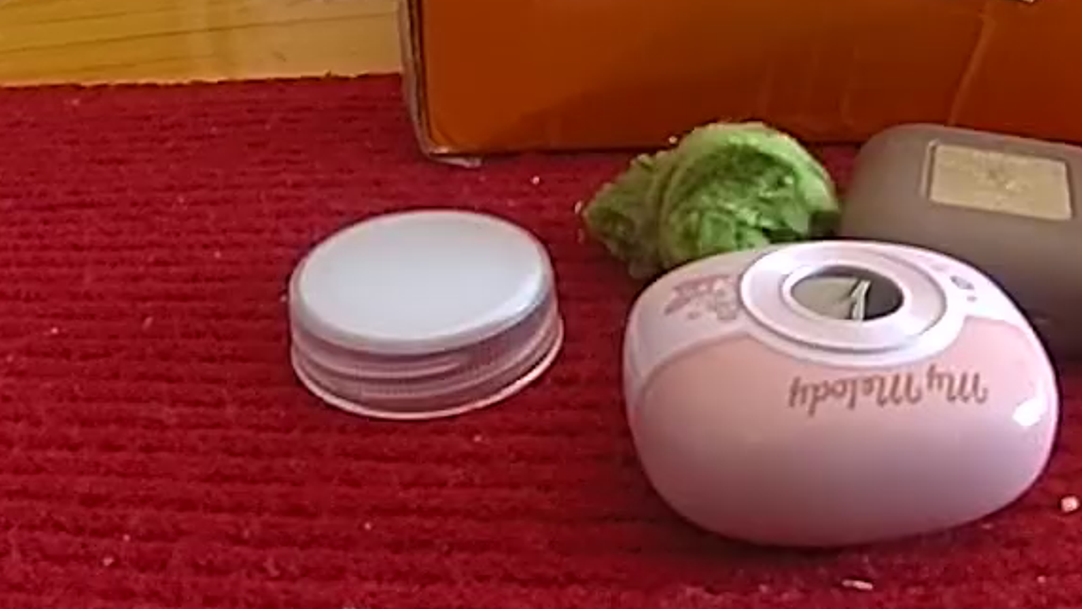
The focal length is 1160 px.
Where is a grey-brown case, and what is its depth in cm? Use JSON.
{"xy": [995, 216], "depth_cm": 16.3}
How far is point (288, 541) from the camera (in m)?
0.133
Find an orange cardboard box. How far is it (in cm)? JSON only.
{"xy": [916, 55], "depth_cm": 20.3}
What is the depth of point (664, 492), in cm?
12.7
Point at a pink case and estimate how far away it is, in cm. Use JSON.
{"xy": [840, 396], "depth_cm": 12.0}
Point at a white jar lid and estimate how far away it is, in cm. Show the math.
Position in the image: (424, 311)
Edge pixels: (287, 326), (559, 305)
Apparent size = sqrt((559 - 287)**2 + (326 - 305)**2) = 273 px
Actual size ~ 3.8 cm
Depth = focal length * actual size / apparent size = 1160 * 3.8 / 273 = 16.1 cm
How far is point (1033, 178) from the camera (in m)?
0.174
